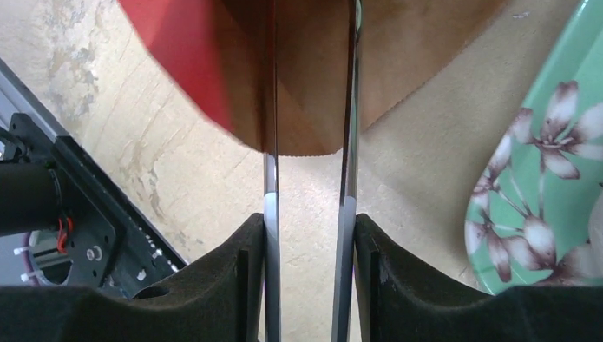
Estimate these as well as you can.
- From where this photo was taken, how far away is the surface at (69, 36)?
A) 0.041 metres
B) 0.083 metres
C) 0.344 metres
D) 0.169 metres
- C) 0.344 metres
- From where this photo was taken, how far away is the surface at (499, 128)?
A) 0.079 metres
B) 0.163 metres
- B) 0.163 metres
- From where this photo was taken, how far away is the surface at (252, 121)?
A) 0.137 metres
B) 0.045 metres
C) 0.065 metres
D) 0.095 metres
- A) 0.137 metres
